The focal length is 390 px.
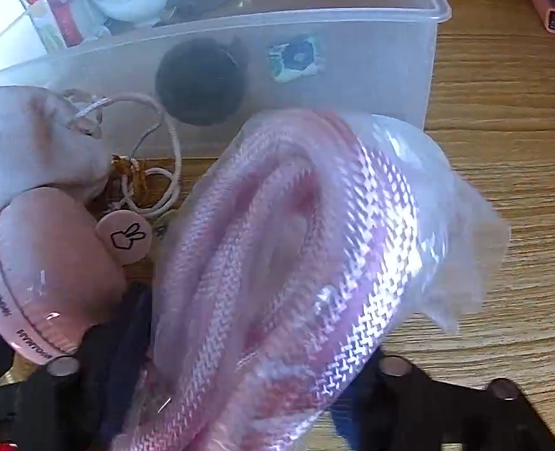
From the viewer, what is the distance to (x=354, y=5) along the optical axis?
24.2cm

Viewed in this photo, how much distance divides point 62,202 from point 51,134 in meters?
0.031

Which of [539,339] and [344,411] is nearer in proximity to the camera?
[344,411]

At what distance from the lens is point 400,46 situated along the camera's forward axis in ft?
0.380

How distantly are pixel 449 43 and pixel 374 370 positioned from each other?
21.7 cm

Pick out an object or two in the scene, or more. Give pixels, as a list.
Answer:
- clear plastic bag (282, 283)

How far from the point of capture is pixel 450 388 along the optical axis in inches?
3.10

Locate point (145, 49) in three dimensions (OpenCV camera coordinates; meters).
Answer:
(-0.048, -0.066, 0.128)

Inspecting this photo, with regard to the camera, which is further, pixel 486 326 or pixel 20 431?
pixel 486 326

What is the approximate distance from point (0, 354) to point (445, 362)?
14.2cm

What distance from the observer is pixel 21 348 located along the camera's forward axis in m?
0.090

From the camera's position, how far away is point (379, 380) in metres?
0.081

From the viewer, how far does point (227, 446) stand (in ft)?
0.239

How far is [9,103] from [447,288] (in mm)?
169

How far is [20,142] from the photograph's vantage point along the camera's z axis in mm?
112

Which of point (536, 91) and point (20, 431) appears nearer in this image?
point (20, 431)

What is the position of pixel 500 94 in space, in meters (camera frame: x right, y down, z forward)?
(0.126, -0.068, 0.179)

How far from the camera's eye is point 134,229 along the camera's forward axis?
132 millimetres
